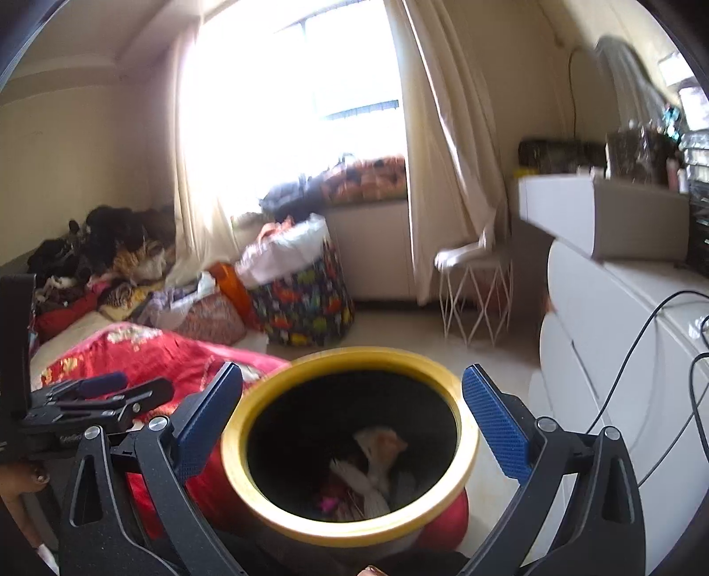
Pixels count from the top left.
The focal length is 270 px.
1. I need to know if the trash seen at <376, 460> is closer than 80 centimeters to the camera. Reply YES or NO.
YES
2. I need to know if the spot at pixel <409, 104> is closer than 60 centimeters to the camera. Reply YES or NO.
NO
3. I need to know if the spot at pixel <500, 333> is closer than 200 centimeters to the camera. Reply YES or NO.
YES
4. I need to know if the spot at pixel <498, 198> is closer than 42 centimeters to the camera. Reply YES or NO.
NO
